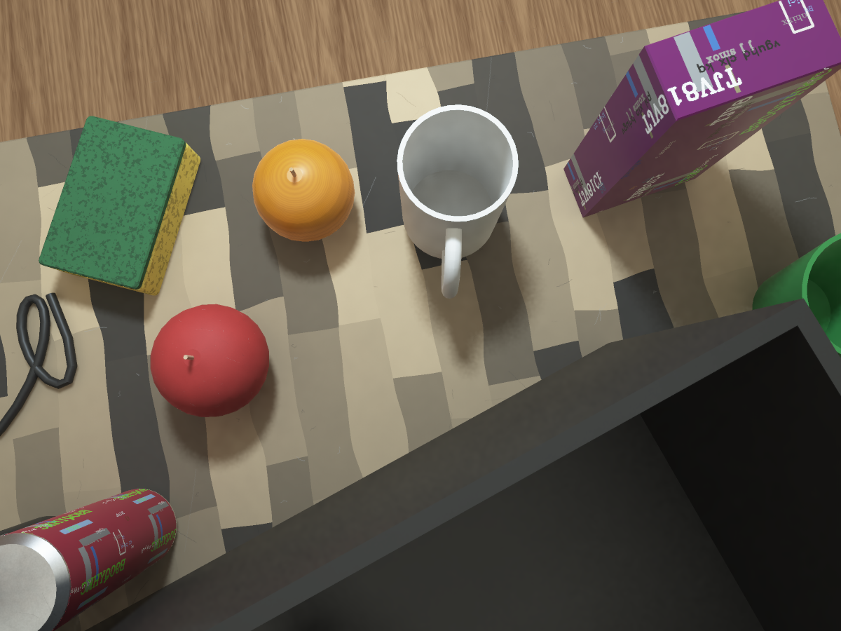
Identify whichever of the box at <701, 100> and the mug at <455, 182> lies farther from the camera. The mug is the more distant one.
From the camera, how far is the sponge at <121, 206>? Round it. I'd estimate 41 cm.
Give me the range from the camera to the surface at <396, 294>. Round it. Approximately 43 cm.
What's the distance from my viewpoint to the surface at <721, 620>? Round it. 40 cm from the camera.
